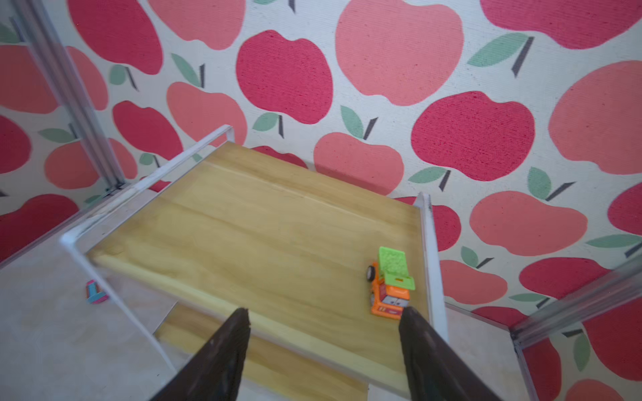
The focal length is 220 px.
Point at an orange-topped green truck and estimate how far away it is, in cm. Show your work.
Position in the image: (386, 273)
Opposite edges: (366, 277), (414, 289)
Size in pixels = sqrt((414 - 366)^2 + (289 - 277)^2) = 49 px
Real size ≈ 4.3 cm
Distance from the camera = focal length * real size / size in pixels = 220 * 4.3 / 49 = 19.3 cm
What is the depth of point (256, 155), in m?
0.320
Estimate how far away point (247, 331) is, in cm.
9.5
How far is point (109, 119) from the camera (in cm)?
56.2
